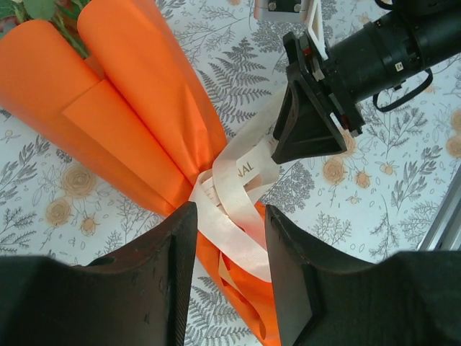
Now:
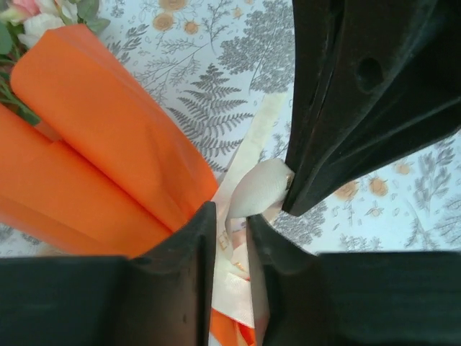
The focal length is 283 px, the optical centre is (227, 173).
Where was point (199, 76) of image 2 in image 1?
[232, 47]
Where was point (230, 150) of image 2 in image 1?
[244, 119]
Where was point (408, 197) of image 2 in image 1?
[385, 194]
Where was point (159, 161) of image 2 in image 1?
[185, 116]
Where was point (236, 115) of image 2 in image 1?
[256, 90]
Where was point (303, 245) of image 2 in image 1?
[286, 213]
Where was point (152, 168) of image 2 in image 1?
[178, 120]
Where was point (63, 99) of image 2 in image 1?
[116, 45]
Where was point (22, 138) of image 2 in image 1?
[77, 71]
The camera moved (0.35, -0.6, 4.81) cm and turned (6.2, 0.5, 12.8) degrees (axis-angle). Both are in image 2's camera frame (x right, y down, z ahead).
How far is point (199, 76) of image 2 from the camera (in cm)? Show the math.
Same point in image 1: (232, 47)
Lens distortion: small
Without the rotation = (232, 47) rotated by (-6.2, -0.5, -12.8) degrees = (206, 84)
Parallax in y = 84 - 76 = 8 px, too small to triangulate
Depth by eye: about 34.9 cm
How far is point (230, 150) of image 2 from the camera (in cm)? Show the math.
Same point in image 1: (244, 119)
Lens distortion: small
Without the rotation = (244, 119) rotated by (-6.2, -0.5, -12.8) degrees = (232, 148)
Parallax in x = 232 - 230 = 2 px, too small to triangulate
Depth by eye: about 31.8 cm
